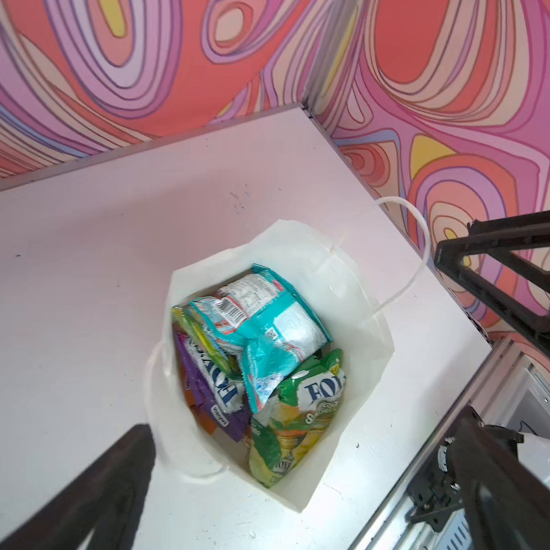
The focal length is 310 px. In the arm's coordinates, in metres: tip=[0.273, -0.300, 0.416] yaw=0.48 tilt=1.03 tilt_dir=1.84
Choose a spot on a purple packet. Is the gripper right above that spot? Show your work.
Purple packet: at (206, 383)
Going straight down, the gripper lands at: (197, 455)
Error right in the image: about -0.012 m, after correcting for the viewing angle (in raw pixels, the point is right of the landing spot)
Error up in the image: about 0.060 m
Image right, in the arm's axes = (cos(yaw), sin(yaw)) = (cos(0.48), sin(0.48)) = (0.887, 0.462)
Image up, in the arm's axes = (-sin(yaw), cos(yaw)) = (-0.462, 0.887)
Move = error right * image right + error up * image up = -0.012 * (0.887, 0.462) + 0.060 * (-0.462, 0.887) = (-0.038, 0.048) m
Goal = tip + move = (0.273, -0.300) + (-0.038, 0.048) = (0.235, -0.252) m
Length of the move = sqrt((-0.038)^2 + 0.048^2) = 0.061 m
Lined up (within 0.02 m)? 0.061 >= 0.02, so no
